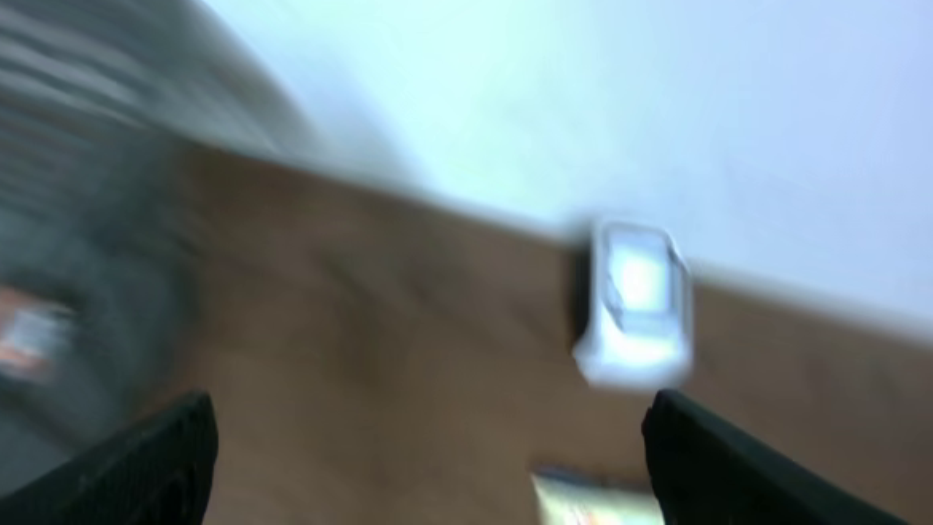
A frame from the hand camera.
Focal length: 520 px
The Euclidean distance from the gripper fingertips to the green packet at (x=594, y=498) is 403 mm.
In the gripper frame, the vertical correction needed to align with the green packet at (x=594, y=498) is 309 mm down.
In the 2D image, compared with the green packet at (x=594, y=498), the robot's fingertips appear higher.
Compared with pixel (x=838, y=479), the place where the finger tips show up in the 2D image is higher.
